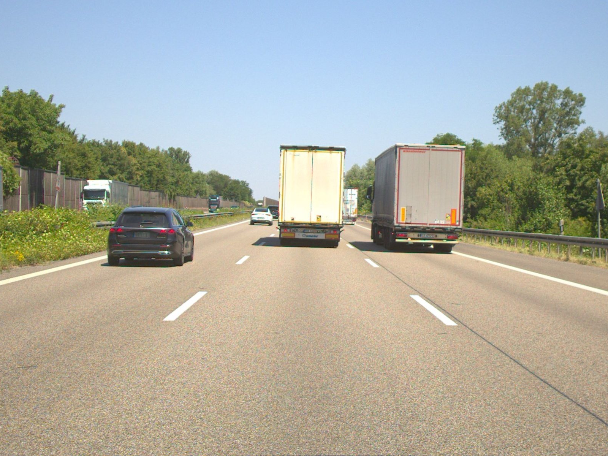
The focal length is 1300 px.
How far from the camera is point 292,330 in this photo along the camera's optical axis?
1636 cm

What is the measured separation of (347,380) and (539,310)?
9.35 metres

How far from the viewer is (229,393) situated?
10718mm

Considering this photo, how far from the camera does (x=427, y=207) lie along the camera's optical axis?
46833mm

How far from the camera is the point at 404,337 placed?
617 inches

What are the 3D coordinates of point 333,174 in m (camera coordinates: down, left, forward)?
(-2.04, -1.15, 50.35)

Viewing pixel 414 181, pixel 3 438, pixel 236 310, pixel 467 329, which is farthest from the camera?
pixel 414 181

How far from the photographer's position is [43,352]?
1371 centimetres

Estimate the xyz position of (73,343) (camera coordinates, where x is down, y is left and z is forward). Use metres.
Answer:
(1.27, 2.54, 14.40)

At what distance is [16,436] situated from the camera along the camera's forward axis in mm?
8711

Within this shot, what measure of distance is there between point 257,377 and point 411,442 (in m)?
3.39

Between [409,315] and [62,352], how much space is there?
22.1 feet

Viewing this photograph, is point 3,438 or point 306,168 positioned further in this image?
point 306,168

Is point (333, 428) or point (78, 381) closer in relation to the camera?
point (333, 428)

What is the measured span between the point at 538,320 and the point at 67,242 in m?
20.8

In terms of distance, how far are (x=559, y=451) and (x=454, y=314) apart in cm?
1109

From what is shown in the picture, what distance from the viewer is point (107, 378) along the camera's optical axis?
11.5m

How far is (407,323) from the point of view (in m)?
17.5

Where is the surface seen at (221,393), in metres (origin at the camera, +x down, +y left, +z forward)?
(1.36, 0.68, 10.76)

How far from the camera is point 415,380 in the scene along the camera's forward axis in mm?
11679

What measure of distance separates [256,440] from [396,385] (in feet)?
9.24

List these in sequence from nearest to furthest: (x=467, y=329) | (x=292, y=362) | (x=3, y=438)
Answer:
(x=3, y=438) → (x=292, y=362) → (x=467, y=329)
